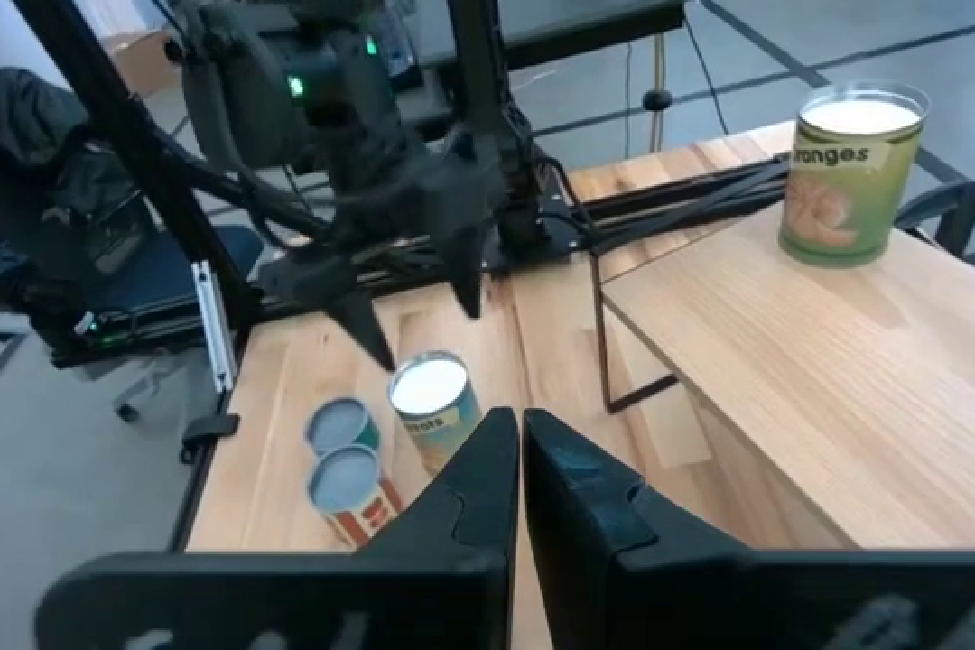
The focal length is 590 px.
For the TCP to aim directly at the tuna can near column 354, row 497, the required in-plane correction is 10.0 centimeters left and 23.4 centimeters down.
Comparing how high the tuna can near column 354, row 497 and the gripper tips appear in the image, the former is lower.
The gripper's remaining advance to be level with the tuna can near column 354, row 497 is 29.2 centimeters.
